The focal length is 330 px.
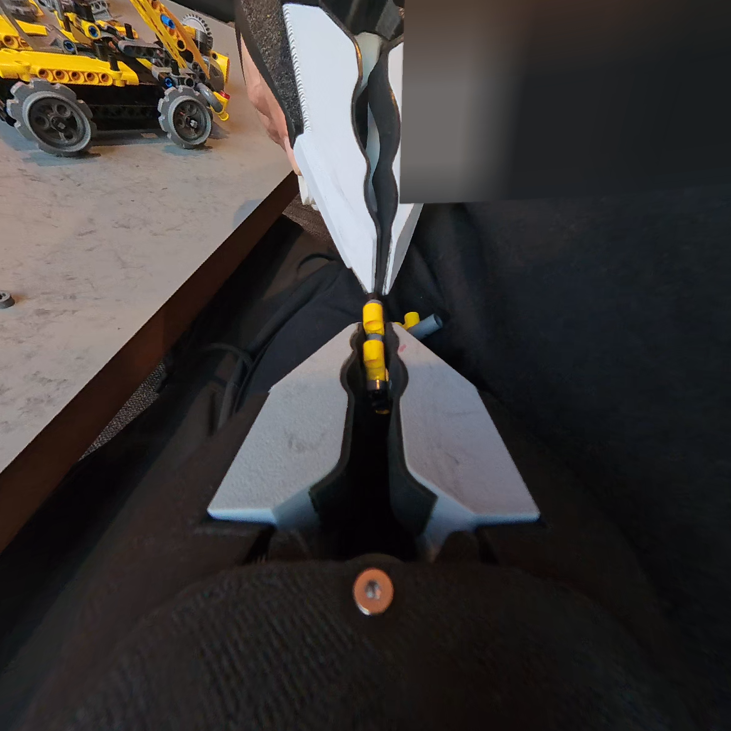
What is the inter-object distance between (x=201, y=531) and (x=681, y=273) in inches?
5.71

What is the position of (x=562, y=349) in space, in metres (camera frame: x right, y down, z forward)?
(0.072, -0.006, 0.119)

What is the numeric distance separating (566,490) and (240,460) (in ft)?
0.228

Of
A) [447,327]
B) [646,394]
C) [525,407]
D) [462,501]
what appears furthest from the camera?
[447,327]

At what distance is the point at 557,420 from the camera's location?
116 mm

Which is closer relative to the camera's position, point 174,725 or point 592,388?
point 174,725

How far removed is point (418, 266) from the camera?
0.173 meters

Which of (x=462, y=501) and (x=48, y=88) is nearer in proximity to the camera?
(x=462, y=501)

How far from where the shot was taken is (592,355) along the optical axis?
112mm

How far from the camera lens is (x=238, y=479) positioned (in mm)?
72

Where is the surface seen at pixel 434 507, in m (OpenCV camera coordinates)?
(0.014, 0.028, 0.067)

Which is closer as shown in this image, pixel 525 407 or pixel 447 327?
pixel 525 407

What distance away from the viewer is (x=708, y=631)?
7.7 centimetres

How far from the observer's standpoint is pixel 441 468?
0.073 m

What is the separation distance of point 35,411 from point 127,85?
252mm

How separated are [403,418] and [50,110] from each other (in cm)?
28.5

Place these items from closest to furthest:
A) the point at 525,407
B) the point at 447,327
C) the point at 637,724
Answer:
the point at 637,724, the point at 525,407, the point at 447,327

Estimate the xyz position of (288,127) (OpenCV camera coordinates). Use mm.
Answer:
(-28, -88, 123)

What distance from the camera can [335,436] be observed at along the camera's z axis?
0.082 metres

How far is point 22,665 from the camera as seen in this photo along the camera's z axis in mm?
138

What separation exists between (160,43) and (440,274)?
34.5cm

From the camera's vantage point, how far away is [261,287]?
0.312 m

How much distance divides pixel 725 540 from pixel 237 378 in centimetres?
22.0
